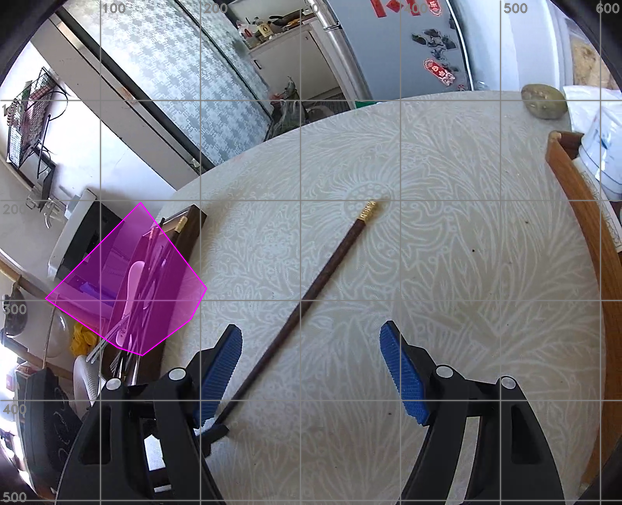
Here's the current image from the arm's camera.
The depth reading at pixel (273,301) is 19.0 centimetres.
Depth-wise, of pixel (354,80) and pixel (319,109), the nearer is pixel (354,80).
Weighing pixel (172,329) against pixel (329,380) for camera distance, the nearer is pixel (329,380).
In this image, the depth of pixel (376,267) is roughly 16.4 centimetres.
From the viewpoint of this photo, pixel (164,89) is 67.8 centimetres away.
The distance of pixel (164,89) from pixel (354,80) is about 79.1 centimetres.
